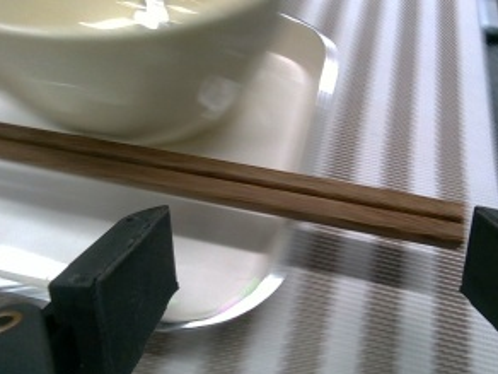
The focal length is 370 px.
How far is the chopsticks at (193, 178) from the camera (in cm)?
11.5
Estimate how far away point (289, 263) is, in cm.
12.8
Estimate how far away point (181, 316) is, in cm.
11.4
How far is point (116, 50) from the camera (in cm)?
8.6
